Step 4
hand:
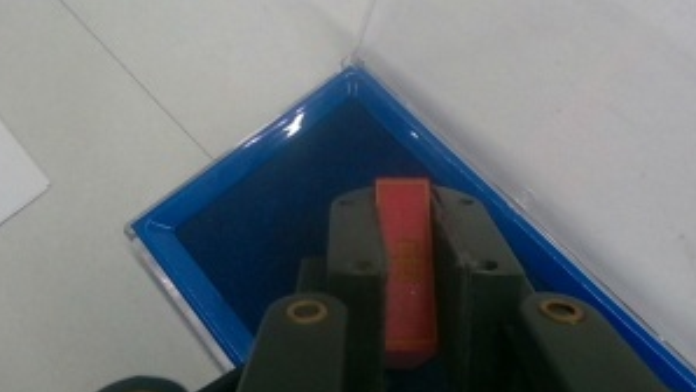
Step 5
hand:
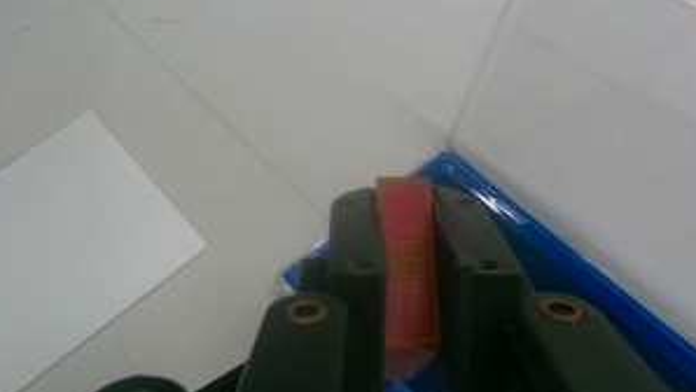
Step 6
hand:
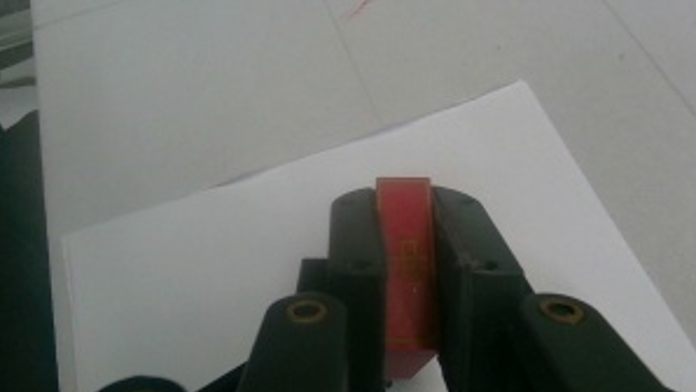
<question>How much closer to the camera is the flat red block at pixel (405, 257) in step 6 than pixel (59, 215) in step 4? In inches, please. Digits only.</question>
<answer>2.5</answer>
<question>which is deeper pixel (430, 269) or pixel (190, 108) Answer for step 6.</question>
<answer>pixel (190, 108)</answer>
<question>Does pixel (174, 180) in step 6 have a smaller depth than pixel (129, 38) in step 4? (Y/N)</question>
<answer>Y.</answer>
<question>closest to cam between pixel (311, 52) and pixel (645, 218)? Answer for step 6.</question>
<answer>pixel (645, 218)</answer>
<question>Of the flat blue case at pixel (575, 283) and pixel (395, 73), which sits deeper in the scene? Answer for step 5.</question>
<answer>pixel (395, 73)</answer>
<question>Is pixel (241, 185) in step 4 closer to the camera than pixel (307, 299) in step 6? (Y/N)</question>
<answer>N.</answer>
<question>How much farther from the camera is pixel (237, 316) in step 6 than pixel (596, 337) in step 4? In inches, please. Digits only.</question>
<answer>2.8</answer>
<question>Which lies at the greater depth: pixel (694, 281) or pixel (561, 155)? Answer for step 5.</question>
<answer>pixel (561, 155)</answer>
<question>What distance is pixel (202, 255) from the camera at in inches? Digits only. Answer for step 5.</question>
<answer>8.0</answer>
